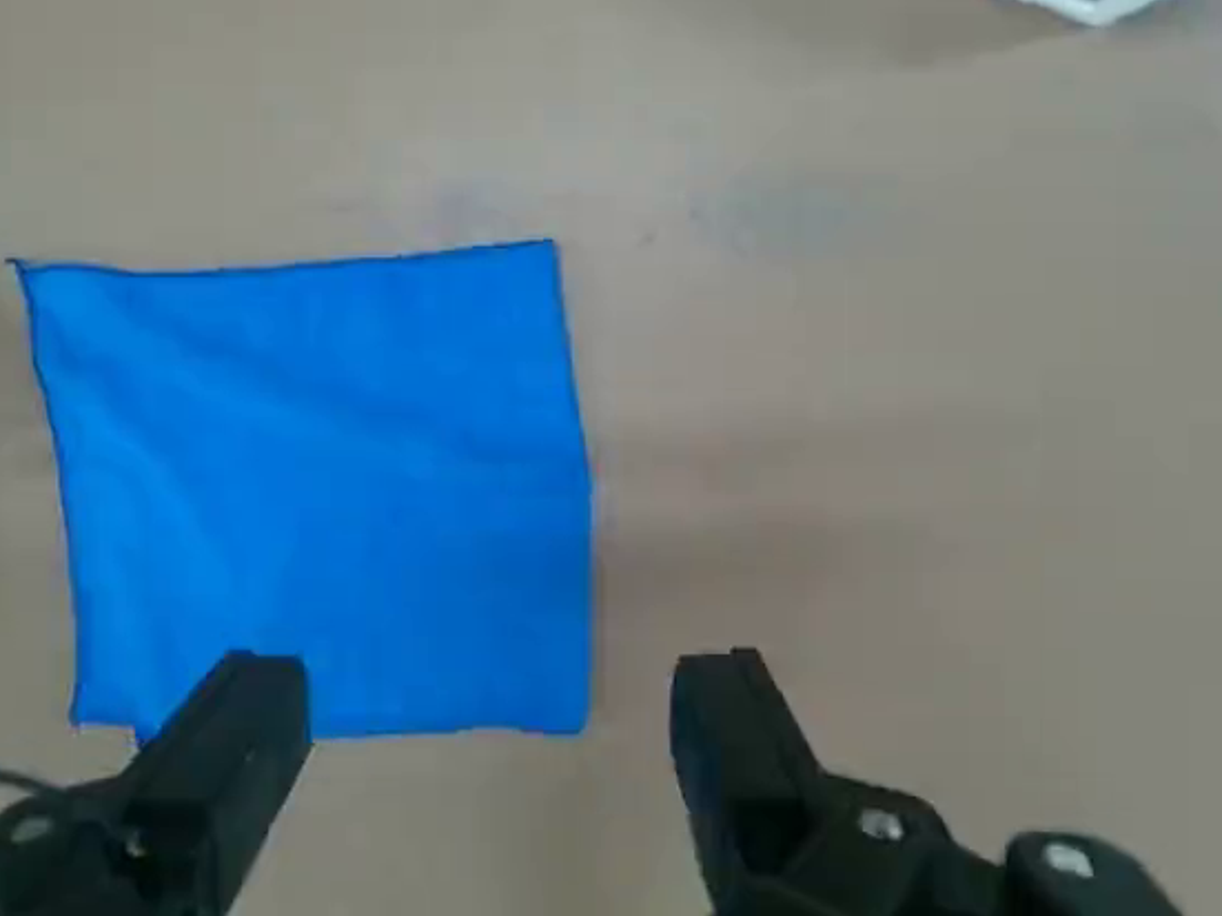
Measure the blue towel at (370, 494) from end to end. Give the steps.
True span ≈ 38.7 cm
Edge pixels: (62, 508), (589, 485)
Span in the image = √((589 − 62)² + (508 − 485)²) = 528 px
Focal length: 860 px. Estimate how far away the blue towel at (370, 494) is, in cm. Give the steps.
Distance = focal length × true span / span in the image = 860 × 38.7 / 528 = 63.0 cm
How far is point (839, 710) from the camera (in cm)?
61.5
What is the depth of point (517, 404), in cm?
59.5
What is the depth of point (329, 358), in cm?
59.9
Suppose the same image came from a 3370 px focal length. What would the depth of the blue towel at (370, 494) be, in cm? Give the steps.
Distance = focal length × true span / span in the image = 3370 × 38.7 / 528 = 247.0 cm
